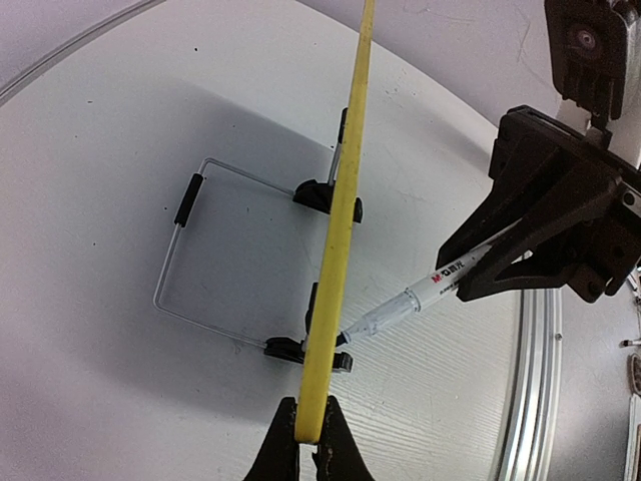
Input: Estimate how far from the lens pixel 180,468 is. Tell me briefly.
Output: That's 202 millimetres.
Input: Of the two, pixel 416,247 and pixel 253,442, which one is farther back? Tell me briefly.
Output: pixel 416,247
Input: What distance separates pixel 295,79 from the camera? Tell me briefly.
Output: It's 447 millimetres away.
Input: Determine the distance from pixel 465,115 to pixel 253,442. Tell me briefly.
Output: 630 millimetres
